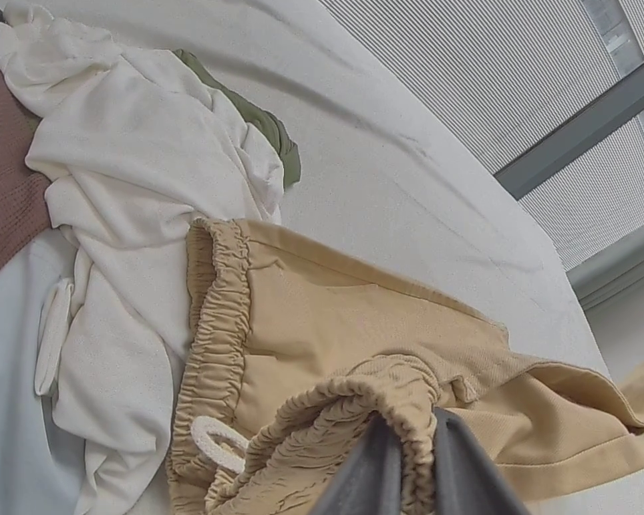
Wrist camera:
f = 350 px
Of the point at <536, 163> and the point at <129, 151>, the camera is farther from the point at <536, 163>.
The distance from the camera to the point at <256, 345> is 7 inches.
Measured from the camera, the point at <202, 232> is 8 inches away.
